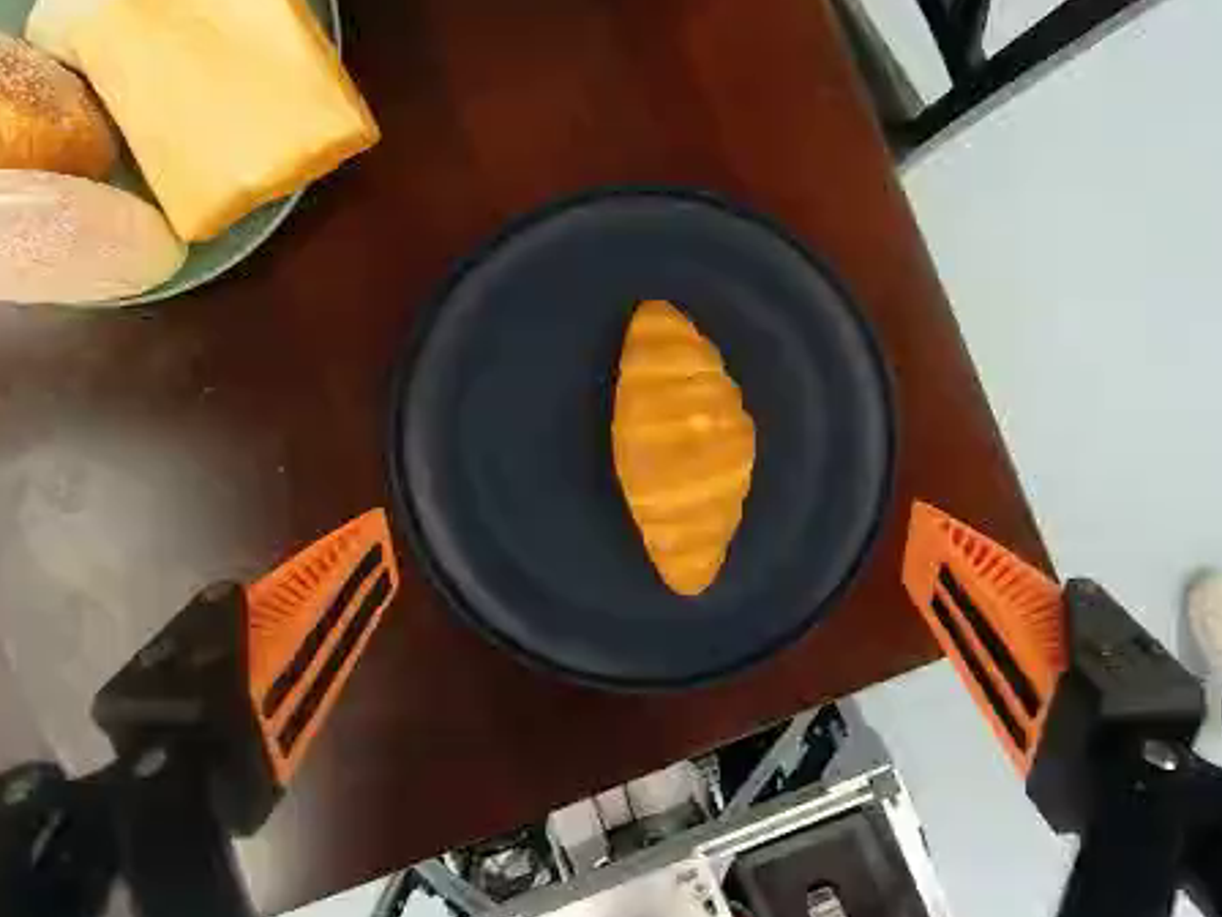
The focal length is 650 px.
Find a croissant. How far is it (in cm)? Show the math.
Location: (683, 446)
Opposite edges: (683, 315), (683, 593)
Span in pixels = 593 − 315 = 278 px
Physical span ≈ 13.7 cm
Distance from the camera = focal length × physical span ÷ span in pixels = 650 × 13.7 ÷ 278 = 32.0 cm
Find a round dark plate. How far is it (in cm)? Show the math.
Location: (495, 530)
Opposite edges: (564, 674), (728, 202)
Span in pixels = √((728 − 564)² + (674 − 202)²) = 500 px
Physical span ≈ 25.9 cm
Distance from the camera = focal length × physical span ÷ span in pixels = 650 × 25.9 ÷ 500 = 33.7 cm
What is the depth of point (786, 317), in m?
0.337
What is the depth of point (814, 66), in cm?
33.6
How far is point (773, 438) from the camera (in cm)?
34.4
